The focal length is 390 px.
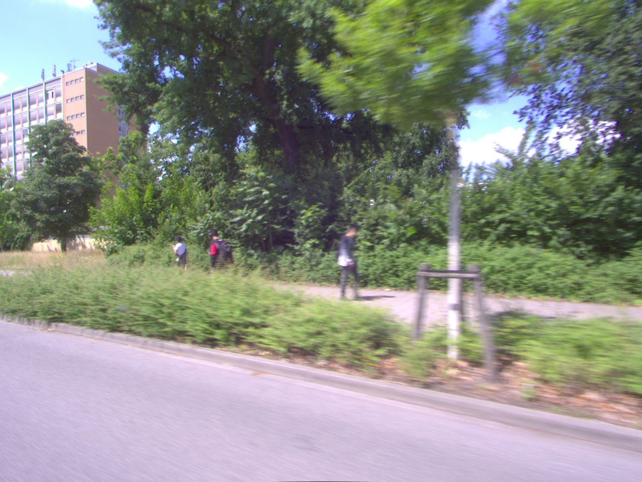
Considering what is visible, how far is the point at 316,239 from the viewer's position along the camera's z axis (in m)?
12.6

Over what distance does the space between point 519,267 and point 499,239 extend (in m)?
1.73

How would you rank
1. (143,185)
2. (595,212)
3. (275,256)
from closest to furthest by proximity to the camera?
1. (595,212)
2. (275,256)
3. (143,185)

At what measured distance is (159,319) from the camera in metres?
5.97

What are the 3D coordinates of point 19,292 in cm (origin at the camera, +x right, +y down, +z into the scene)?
(-659, 108, 858)

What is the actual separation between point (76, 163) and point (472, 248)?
32930 mm

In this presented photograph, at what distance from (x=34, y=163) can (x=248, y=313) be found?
120ft

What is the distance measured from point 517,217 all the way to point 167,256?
12.6 m

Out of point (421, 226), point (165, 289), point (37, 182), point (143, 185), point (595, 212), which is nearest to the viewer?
point (165, 289)

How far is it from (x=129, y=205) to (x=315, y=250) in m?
15.3

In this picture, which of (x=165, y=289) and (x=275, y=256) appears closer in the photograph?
(x=165, y=289)

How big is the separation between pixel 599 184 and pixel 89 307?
1079 cm

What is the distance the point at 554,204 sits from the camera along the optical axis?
372 inches

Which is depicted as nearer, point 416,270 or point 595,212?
point 595,212

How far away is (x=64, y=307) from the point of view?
7338 millimetres

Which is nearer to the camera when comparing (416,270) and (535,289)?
(535,289)

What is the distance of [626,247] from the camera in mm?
9271

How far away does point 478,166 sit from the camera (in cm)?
1158

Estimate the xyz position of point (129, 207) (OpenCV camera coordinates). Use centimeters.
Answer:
(-1113, -189, 2285)

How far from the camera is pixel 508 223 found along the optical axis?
441 inches

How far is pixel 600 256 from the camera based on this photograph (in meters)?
9.53

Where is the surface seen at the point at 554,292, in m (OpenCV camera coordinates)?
(5.19, 1.09, 8.75)

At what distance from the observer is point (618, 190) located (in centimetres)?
979
